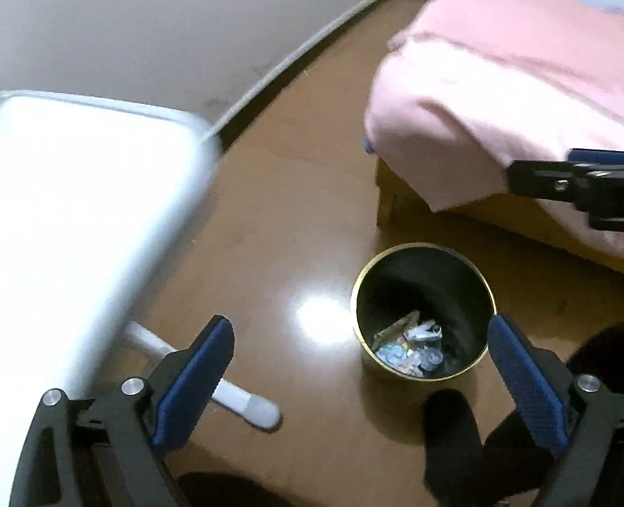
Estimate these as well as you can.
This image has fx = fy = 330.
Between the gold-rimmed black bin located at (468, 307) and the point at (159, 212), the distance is 59 cm.
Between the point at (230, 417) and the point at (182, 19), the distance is 97 cm.
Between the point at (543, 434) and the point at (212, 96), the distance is 106 cm.
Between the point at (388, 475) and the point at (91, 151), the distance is 73 cm.
